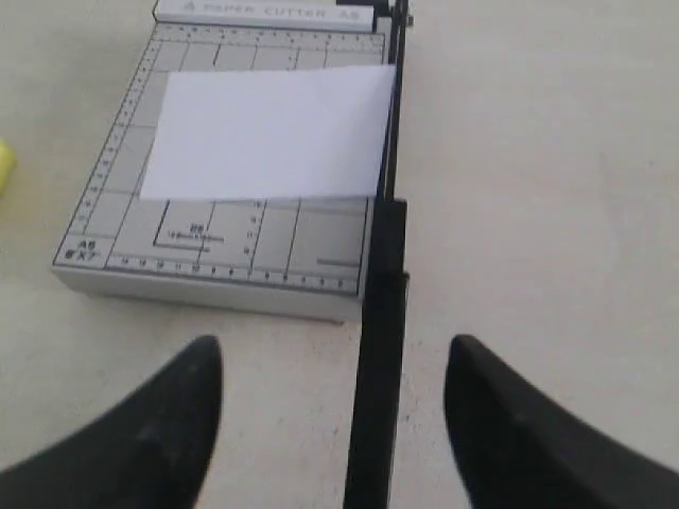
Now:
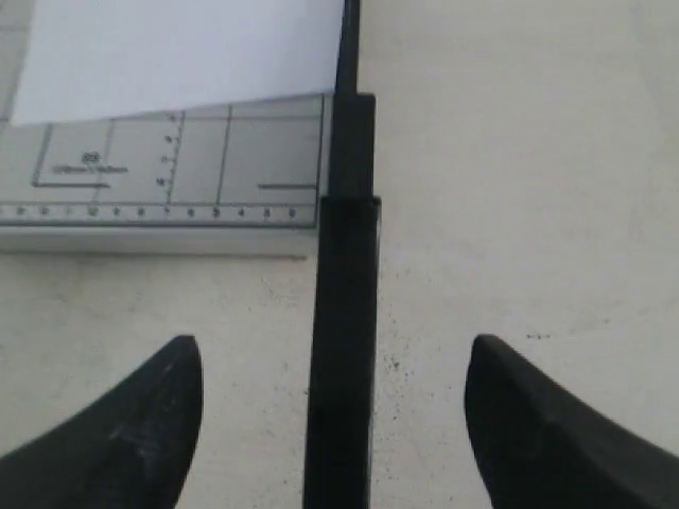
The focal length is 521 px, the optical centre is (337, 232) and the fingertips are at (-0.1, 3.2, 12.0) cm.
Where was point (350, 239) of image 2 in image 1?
[388, 298]
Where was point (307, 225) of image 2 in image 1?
[351, 293]
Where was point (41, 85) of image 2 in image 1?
[164, 172]
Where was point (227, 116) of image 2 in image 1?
[297, 207]
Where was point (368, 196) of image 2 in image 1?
[400, 272]
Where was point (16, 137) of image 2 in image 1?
[143, 208]
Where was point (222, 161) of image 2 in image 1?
[291, 240]
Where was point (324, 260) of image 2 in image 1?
[366, 318]
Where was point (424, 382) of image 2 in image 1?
[428, 433]
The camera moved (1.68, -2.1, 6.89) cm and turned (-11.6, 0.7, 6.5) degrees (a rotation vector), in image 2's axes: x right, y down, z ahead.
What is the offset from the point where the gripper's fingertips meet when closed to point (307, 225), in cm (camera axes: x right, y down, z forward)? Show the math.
Match in image 1: (351, 293)
Lens distortion: small
With the camera's turn undone = (351, 293) rotated by (11.6, -0.7, -6.5) degrees = (345, 186)
Shift in y = 186 - 225 = -39 px
Pixels from centre = 186 - 232 = -46 px
Depth = (focal length × move down - pixels from centre × move ahead) / shift = (521 × (-2.1) - (-46) × 6.89) / (-39) = (-1094.1 - (-316.94)) / (-39) = -777.16 / (-39) = 19.9 cm
Right of the camera = (x - centre x) × depth / focal length = (307 - 337) × 19.9 / 521 = -1.1 cm
Down from the camera = (y - centre y) × depth / focal length = (225 - 232) × 19.9 / 521 = -0.3 cm
Offset = (right, down, depth) - fingertips = (-1.1, -0.3, 19.9) - (-0.1, 3.2, 12.0) = (-1.0, -3.5, 7.9) cm
If I closed now, would that point be between the fingertips? no
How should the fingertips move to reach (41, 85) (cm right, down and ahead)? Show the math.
Match in image 1: (164, 172)
Lens distortion: small
With the camera's turn undone = (164, 172) rotated by (11.6, -0.7, -6.5) degrees = (137, 83)
Shift in x = 137 - 41 = 96 px
Pixels from centre = 137 - 337 = -200 px
Depth = (focal length × move right - pixels from centre × move ahead) / shift = (521 × 1.68 - (-200) × 6.89) / 96 = (875.28 - (-1378)) / 96 = 2253.28 / 96 = 23.5 cm
Right of the camera ≈ -13.2 cm
Down from the camera ≈ -6.5 cm
Offset = (right, down, depth) - fingertips = (-13.2, -6.5, 23.5) - (-0.1, 3.2, 12.0) = (-13.1, -9.7, 11.5) cm
If I closed now, would that point be between the fingertips? no
